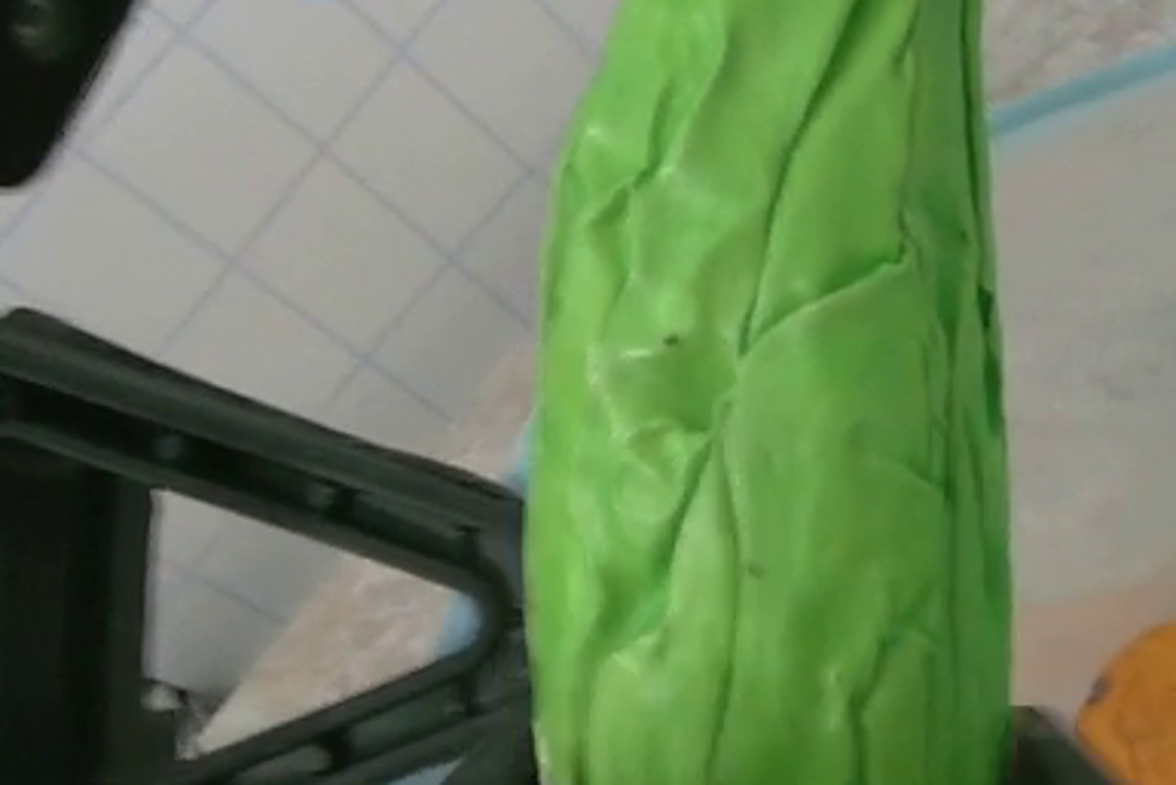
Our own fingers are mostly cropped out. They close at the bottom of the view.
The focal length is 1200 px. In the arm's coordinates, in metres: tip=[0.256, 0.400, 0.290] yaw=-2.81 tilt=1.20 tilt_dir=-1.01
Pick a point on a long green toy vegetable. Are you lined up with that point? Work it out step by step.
Long green toy vegetable: at (783, 374)
Where the gripper would land, going straight down: (773, 777)
Offset right in the picture ≈ 0.017 m
Offset up in the picture ≈ 0.016 m
Picture right, in the arm's axes = (cos(yaw), sin(yaw)) = (cos(-2.81), sin(-2.81)) = (-0.946, -0.326)
Picture up, in the arm's axes = (-sin(yaw), cos(yaw)) = (0.326, -0.946)
Move = offset right × picture right + offset up × picture up = 0.017 × (-0.946, -0.326) + 0.016 × (0.326, -0.946) = (-0.011, -0.021) m
Target = tip + move = (0.256, 0.400) + (-0.011, -0.021) = (0.245, 0.379) m
Distance to move = √((-0.011)² + (-0.021)²) = 0.024 m
Lined up (within 0.02 m)? 0.024 ≥ 0.02, so no
